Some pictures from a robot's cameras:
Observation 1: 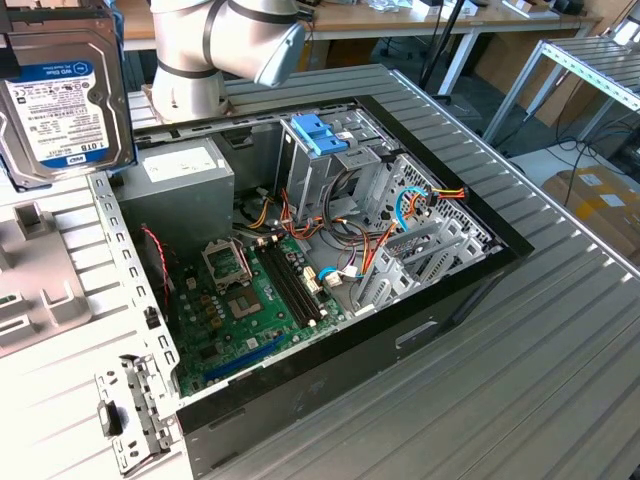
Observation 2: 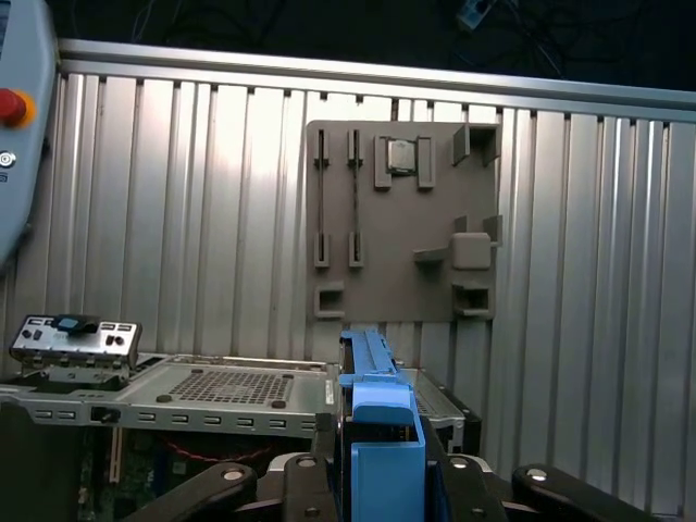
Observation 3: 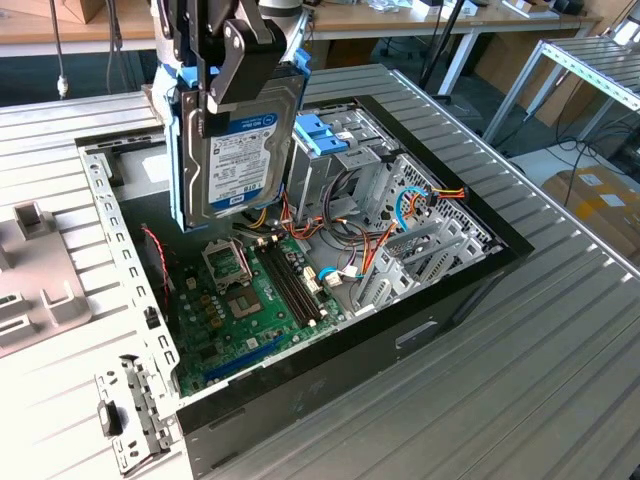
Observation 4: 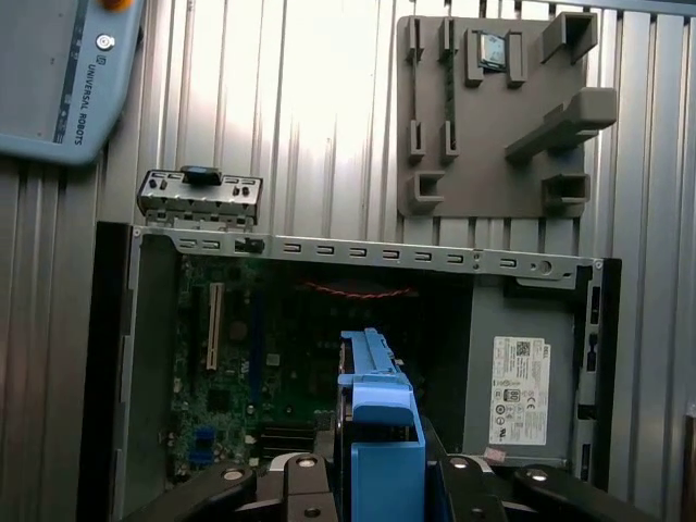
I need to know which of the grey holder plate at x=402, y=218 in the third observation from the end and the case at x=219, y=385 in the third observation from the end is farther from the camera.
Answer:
the grey holder plate
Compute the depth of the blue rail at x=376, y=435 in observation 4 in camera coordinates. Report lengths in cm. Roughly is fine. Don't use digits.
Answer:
twelve centimetres
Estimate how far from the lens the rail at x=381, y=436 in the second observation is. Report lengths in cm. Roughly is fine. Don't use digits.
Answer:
twelve centimetres
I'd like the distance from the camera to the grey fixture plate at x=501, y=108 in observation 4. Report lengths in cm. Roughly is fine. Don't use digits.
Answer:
forty-seven centimetres
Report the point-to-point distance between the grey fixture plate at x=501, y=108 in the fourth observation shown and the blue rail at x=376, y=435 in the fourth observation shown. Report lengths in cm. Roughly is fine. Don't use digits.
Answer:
forty-four centimetres
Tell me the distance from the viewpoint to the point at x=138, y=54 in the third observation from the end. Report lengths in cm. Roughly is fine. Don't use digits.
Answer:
forty-six centimetres
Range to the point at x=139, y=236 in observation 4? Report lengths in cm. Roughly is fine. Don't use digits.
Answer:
twenty-nine centimetres
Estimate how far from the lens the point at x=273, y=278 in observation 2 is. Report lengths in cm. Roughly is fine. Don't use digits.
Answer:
forty-seven centimetres
